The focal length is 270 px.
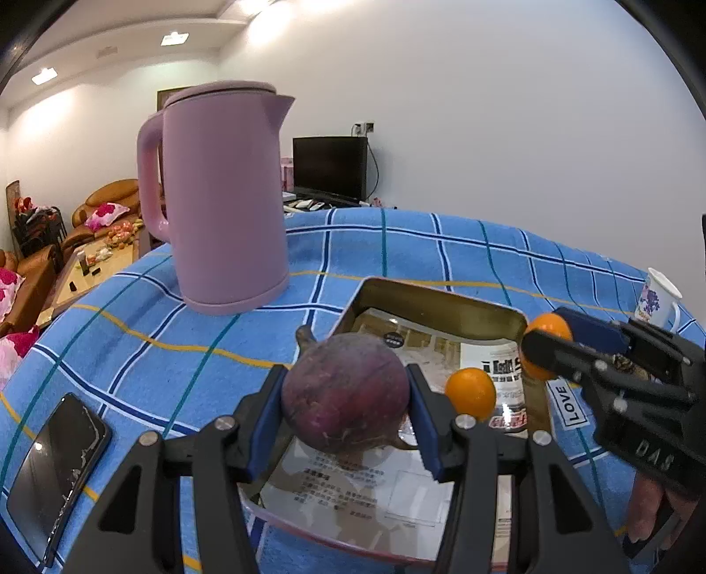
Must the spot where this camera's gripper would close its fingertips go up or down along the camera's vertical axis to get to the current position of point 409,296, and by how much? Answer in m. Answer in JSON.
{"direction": "up", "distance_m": 0.040}

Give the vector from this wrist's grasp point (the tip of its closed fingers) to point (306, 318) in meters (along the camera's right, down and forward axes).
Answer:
(-0.037, -0.019, 0.122)

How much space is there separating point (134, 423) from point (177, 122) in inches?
9.66

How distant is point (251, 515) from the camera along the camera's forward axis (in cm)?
10.5

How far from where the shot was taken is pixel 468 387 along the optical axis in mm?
153

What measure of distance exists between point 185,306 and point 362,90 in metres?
1.890

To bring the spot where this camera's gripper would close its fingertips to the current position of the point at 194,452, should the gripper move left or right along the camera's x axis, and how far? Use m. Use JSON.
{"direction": "left", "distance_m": 0.043}

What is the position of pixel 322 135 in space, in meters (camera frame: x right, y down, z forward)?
(-0.188, -1.326, 1.846)

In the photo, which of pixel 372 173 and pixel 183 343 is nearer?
pixel 183 343

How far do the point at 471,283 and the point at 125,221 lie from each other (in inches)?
129.99

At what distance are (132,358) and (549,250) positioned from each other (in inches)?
22.39

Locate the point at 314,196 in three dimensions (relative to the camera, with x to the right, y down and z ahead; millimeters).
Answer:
(-241, -817, 1969)

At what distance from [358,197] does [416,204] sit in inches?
15.75

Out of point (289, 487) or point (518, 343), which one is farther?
point (518, 343)

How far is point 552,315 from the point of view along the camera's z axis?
4.96 inches

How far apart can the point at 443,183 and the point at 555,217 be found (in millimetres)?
669

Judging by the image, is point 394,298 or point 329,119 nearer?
point 394,298

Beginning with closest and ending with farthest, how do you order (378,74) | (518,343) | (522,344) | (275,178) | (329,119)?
(522,344)
(518,343)
(275,178)
(378,74)
(329,119)

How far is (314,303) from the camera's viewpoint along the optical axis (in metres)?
0.273

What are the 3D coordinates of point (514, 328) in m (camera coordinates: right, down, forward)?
(0.150, 0.024, 0.206)

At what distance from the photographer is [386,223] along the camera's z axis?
36.3cm

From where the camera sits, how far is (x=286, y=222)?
0.385 meters

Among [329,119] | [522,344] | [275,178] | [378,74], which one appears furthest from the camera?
[329,119]

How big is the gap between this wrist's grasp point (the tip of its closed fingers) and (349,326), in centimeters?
9.7

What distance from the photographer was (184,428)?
0.460 ft

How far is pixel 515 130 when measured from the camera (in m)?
0.947

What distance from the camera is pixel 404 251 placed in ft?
1.106
